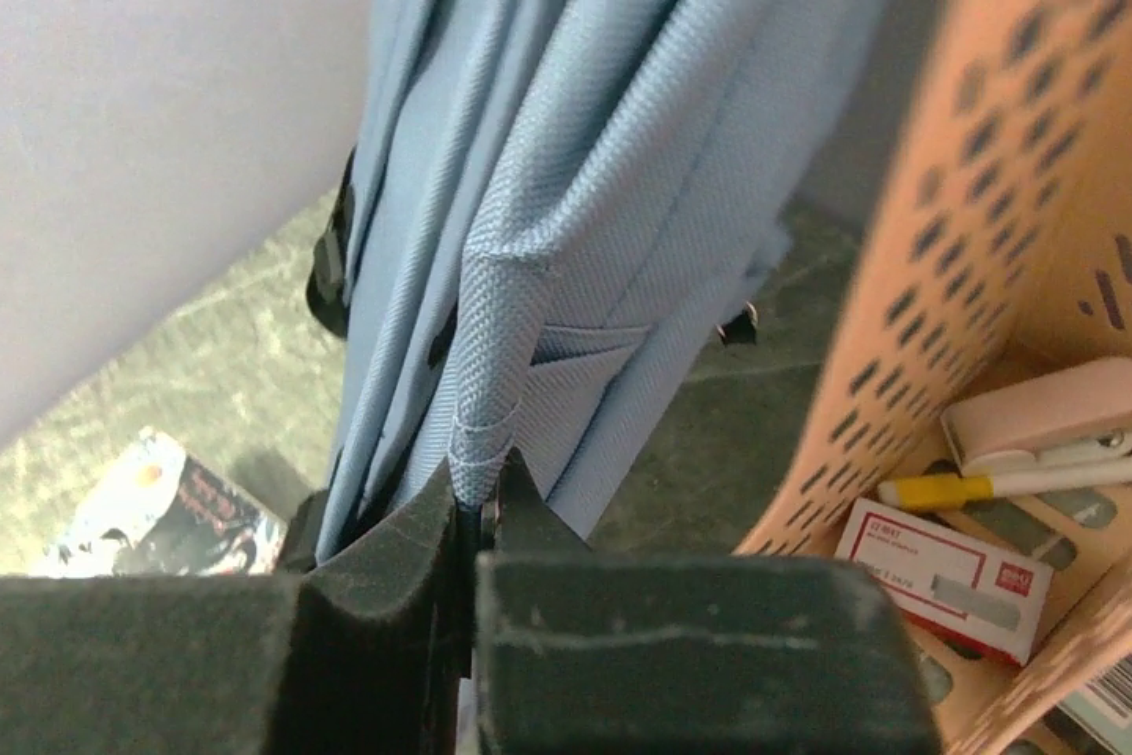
Input: Could you tell me how far apart the pink stapler at (1047, 412) and the staple box at (945, 574) really are? I need it in centimetres. Digits only.
Output: 7.2
Input: The staple box at (945, 574) width? I need it in centimetres. Digits only.
Output: 3.8
Input: what is distance of the pink stapler at (1047, 412) to the camera
I need it in centimetres. Digits only.
Output: 25.5
